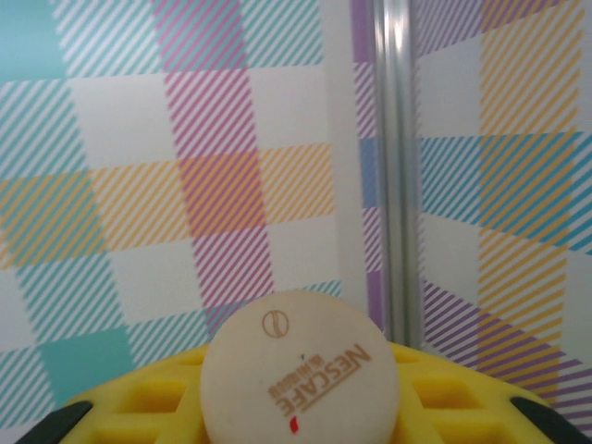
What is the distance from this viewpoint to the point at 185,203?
0.399m

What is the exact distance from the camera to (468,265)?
14.98 inches

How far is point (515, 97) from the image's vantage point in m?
0.296

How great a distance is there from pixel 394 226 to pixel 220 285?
0.737 feet

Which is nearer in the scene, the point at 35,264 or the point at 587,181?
the point at 587,181

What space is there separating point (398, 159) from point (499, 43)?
0.160 metres

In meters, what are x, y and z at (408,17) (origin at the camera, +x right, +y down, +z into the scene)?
(0.130, -0.229, 0.400)

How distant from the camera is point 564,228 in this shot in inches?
10.85

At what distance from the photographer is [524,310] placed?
0.324 m

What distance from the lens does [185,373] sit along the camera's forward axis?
0.241ft

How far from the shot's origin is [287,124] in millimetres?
415

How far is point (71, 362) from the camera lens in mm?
396

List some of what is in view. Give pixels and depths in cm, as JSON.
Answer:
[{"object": "bottle", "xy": [301, 364], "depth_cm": 6.3}]

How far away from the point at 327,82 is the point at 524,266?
27.8cm

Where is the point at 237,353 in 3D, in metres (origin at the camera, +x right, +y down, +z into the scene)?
(-0.010, 0.023, 0.064)

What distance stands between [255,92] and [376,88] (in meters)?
0.146

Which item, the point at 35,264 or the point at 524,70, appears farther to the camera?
the point at 35,264

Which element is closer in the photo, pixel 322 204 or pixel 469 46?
pixel 469 46
